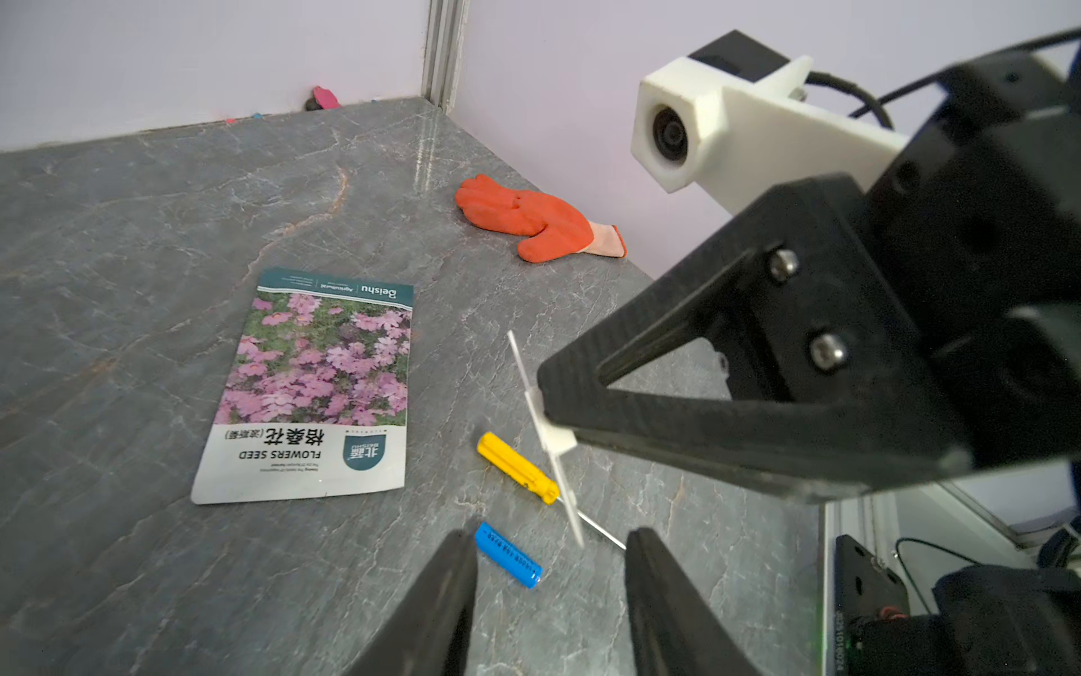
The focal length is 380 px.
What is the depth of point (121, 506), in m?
0.199
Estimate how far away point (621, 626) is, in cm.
25.3
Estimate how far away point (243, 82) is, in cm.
40.9
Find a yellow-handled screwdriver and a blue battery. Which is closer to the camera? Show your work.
Yellow-handled screwdriver: at (517, 468), depth ≈ 27.4 cm
Blue battery: at (508, 554), depth ≈ 24.1 cm
Depths: 24.1 < 27.4
Closer: blue battery
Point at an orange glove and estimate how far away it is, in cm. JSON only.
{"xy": [531, 217], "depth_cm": 46.4}
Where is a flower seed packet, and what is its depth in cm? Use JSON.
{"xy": [316, 386], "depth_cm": 26.3}
